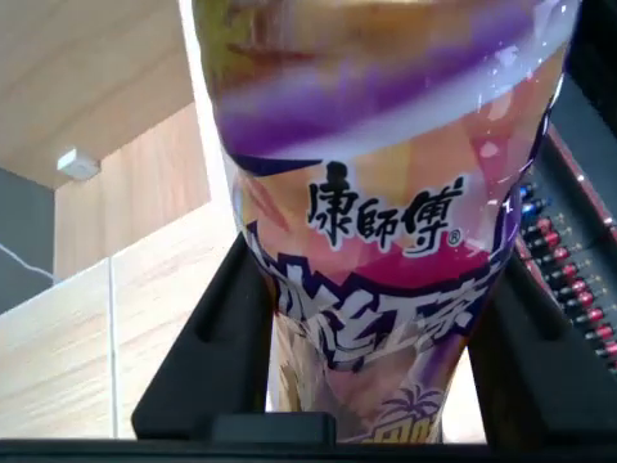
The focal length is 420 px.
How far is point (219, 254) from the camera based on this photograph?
1.179ft

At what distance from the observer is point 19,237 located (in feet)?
4.053

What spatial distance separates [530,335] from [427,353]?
0.067 ft

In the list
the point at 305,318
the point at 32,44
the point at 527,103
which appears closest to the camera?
the point at 527,103

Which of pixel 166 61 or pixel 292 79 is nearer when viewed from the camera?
pixel 292 79

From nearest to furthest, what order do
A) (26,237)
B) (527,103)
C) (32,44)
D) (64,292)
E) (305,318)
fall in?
(527,103) < (305,318) < (64,292) < (32,44) < (26,237)

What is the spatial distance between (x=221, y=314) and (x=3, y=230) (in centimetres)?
139.1

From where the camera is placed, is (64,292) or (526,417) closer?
(526,417)

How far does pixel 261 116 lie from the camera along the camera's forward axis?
2.52 inches

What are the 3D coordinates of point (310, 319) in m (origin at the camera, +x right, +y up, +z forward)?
(0.000, -0.018, 0.084)

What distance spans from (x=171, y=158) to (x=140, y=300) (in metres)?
0.978

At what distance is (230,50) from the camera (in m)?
0.062

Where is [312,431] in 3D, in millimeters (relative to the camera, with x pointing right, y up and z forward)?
(1, -29, 61)

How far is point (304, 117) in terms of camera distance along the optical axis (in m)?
0.061

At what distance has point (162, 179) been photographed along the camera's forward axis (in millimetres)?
1303

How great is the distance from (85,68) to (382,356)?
1.228 m

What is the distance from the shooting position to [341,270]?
7.4 centimetres

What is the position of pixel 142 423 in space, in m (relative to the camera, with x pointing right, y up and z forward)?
(-0.026, -0.030, 0.067)

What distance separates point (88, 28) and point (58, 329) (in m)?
0.839

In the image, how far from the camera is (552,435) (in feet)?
0.204

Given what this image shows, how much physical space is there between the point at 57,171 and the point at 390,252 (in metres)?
1.505

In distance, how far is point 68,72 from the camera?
1.080 meters

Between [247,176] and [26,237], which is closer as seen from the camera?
[247,176]
